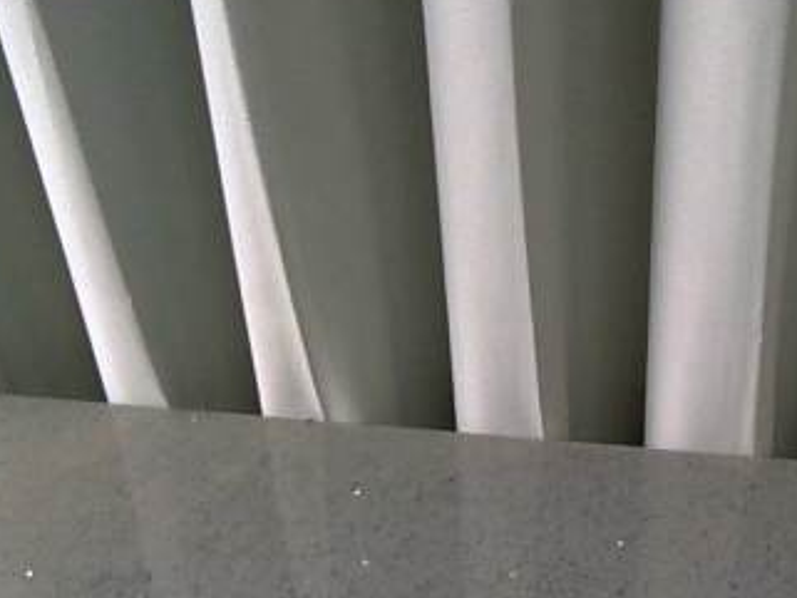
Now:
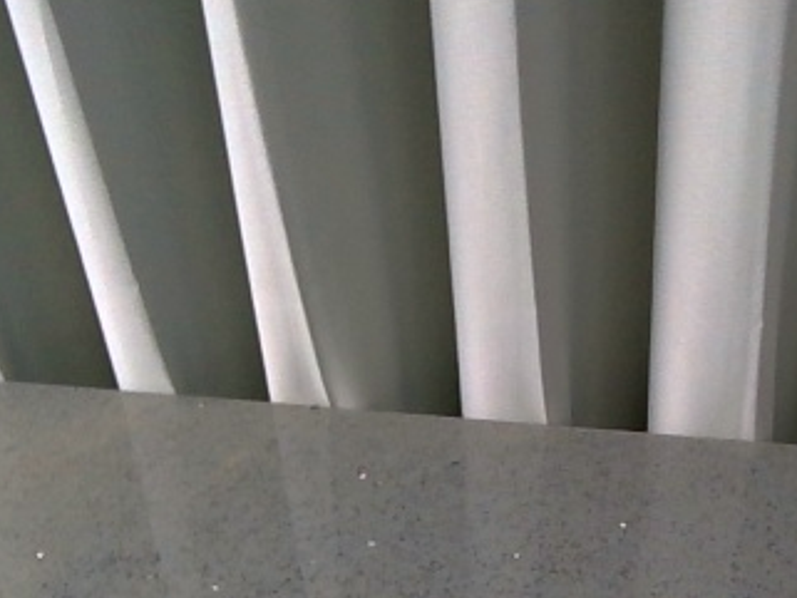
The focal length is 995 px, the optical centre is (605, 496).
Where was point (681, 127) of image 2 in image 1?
[679, 141]
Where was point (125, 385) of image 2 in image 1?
[116, 398]
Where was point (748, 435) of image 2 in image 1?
[747, 450]
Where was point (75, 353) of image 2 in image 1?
[65, 363]
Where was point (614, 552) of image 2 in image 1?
[611, 570]
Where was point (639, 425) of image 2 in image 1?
[636, 439]
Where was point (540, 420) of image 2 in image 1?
[536, 434]
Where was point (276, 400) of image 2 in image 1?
[269, 414]
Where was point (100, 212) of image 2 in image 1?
[91, 224]
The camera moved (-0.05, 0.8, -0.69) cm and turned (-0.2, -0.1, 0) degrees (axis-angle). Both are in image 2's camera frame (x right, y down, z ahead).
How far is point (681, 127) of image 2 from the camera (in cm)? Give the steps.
In image 1: (679, 141)
Lens distortion: small
Corrected for the turn = (679, 141) rotated by (0.2, 0.1, 0) degrees = (681, 137)
Parallax in y = 137 - 127 = 10 px
Pixels from centre = 137 - 496 = -359 px
Depth = (focal length · move down - pixels from centre · move ahead) / parallax = (995 · 0.8 - (-359) · (-0.69)) / 10 = (796 - 247.71) / 10 = 548.29 / 10 = 54.8 cm
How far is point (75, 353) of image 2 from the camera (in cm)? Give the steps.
In image 1: (65, 363)
Lens distortion: small
Corrected for the turn = (65, 363) rotated by (0.2, 0.1, 0) degrees = (67, 360)
Parallax in x = 67 - 75 = -8 px, too small to triangulate
Depth ≈ 74.2 cm
